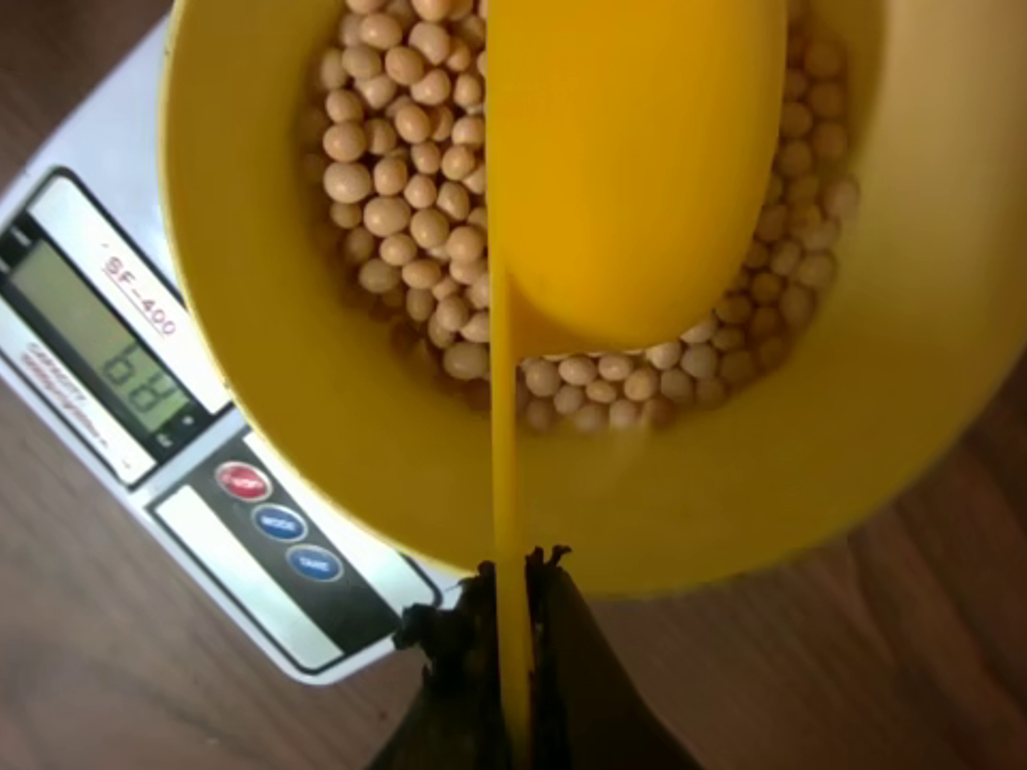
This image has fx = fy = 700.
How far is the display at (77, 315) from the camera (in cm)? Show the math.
Actual size ≈ 5.2 cm
Edges: (24, 257), (170, 416)
Size in the image = √((170 - 24)² + (416 - 257)²) = 216 px
Distance from the camera = focal length · actual size / size in the image = 700 · 5.2 / 216 = 16.9 cm
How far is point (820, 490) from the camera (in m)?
0.105
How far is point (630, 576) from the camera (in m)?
0.107
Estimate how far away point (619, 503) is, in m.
0.123
